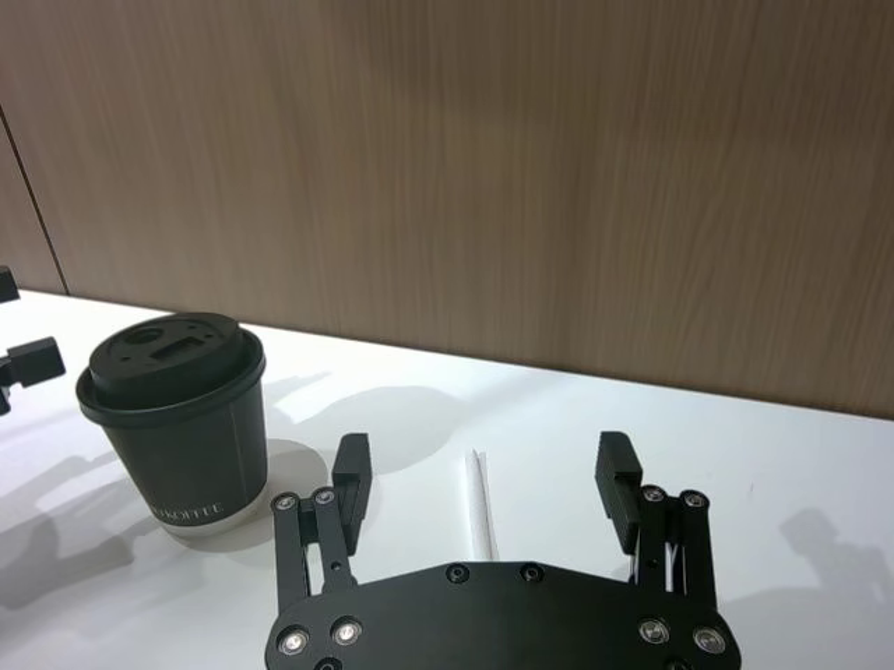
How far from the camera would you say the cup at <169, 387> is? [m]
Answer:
0.252
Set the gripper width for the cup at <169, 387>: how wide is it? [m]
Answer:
0.076
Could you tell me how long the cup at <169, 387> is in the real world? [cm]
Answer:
11.9
